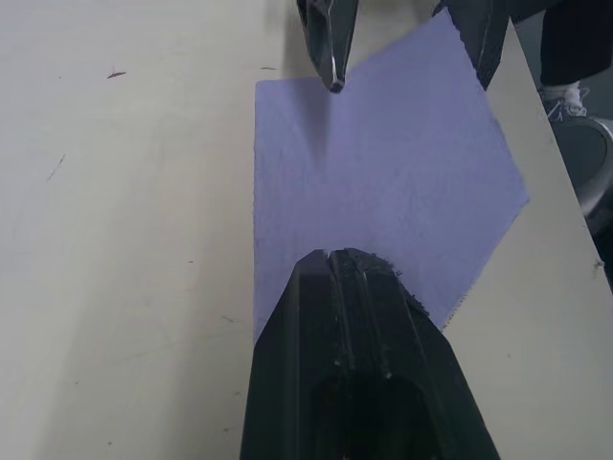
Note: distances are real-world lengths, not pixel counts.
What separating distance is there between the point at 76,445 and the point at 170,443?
0.02m

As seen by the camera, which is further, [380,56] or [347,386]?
[380,56]

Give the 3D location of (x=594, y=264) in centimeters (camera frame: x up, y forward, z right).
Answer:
(-1.0, 10.4, 8.0)

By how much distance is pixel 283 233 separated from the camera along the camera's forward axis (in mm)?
104

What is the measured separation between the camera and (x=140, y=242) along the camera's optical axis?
0.375ft

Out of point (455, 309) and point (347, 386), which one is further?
point (455, 309)

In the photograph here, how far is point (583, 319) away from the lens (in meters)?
0.10

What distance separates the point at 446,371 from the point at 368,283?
0.02 meters

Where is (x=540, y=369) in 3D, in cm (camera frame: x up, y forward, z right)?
(-3.4, 9.1, 5.7)

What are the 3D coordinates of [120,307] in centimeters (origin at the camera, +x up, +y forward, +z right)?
(-2.2, 10.5, -5.2)

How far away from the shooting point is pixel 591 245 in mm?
106

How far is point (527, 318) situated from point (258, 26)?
155 millimetres

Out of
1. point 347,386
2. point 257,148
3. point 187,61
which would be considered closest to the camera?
point 347,386

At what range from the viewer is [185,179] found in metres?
0.12

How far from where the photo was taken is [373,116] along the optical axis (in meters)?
0.12

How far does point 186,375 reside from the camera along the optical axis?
3.74 inches

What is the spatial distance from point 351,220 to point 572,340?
0.06m

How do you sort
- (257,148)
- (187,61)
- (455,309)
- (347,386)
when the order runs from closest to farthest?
(347,386) → (455,309) → (257,148) → (187,61)

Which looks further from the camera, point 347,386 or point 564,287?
point 564,287

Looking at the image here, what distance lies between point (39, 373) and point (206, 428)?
0.05 meters

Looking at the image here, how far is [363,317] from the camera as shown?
0.209ft

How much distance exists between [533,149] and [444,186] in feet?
0.13

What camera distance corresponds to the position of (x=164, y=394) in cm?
9.3
